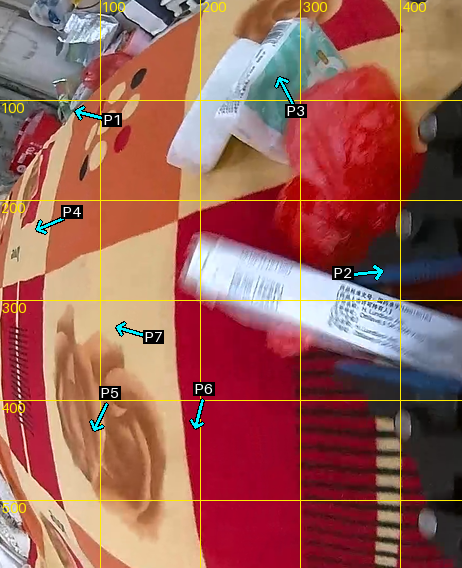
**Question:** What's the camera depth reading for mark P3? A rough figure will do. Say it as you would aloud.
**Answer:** Five inches

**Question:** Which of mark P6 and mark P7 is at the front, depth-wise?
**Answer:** Mark P6

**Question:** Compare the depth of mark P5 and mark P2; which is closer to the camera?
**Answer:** Mark P2

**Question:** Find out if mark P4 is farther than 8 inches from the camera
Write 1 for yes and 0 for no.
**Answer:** 1

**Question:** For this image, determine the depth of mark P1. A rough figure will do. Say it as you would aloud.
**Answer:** Eighteen inches

